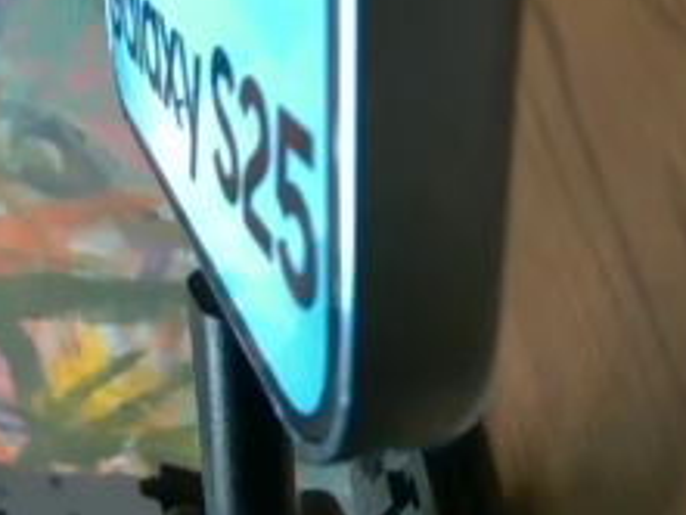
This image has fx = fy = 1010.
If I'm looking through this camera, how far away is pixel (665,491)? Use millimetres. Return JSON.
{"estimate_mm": 375}
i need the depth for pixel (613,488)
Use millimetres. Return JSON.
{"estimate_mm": 399}
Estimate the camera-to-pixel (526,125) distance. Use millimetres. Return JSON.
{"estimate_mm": 480}
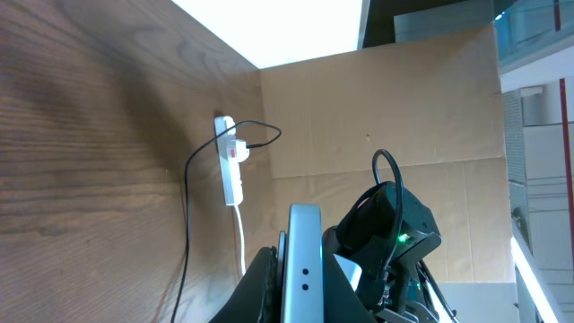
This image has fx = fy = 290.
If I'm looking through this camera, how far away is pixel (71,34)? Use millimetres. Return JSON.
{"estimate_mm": 324}
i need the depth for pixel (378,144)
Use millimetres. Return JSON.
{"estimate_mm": 1019}
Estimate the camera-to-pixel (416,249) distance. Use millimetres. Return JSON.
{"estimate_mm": 262}
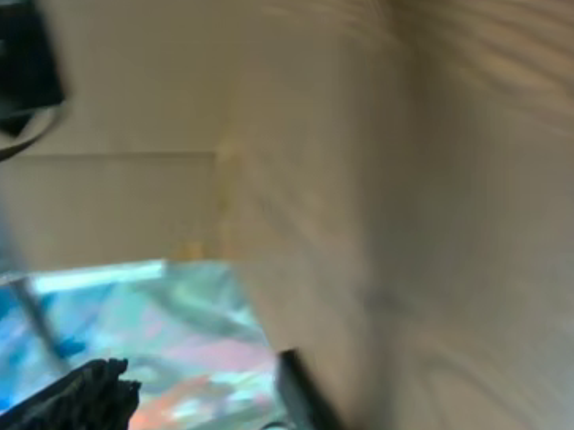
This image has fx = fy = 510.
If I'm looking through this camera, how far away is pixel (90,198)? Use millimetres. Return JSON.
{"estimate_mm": 852}
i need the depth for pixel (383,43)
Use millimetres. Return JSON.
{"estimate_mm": 406}
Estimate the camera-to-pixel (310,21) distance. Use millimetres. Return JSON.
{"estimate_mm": 537}
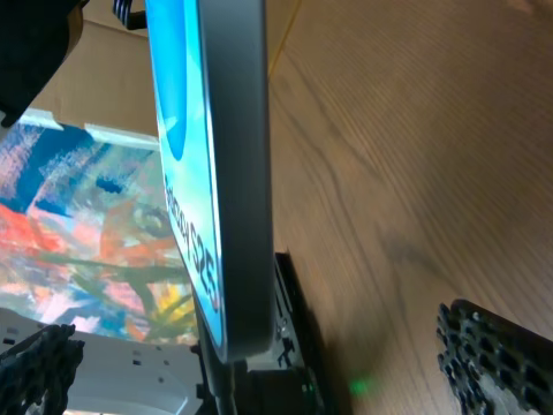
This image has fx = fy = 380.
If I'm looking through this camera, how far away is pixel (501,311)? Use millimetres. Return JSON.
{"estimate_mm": 276}
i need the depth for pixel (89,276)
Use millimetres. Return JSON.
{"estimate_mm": 1040}
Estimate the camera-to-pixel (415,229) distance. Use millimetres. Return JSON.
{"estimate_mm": 357}
